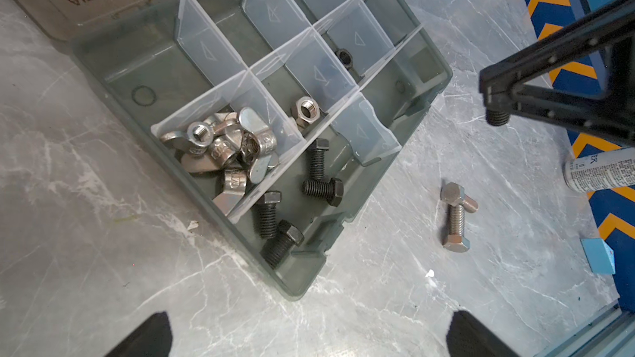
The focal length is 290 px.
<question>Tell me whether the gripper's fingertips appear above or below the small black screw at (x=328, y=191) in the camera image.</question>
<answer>In the camera image, the gripper's fingertips are below the small black screw at (x=328, y=191).</answer>
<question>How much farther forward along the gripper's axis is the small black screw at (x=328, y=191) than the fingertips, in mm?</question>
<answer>It's 156 mm.</answer>
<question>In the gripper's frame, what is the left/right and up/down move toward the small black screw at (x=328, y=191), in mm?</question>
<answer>It's 18 mm to the right and 46 mm down.</answer>
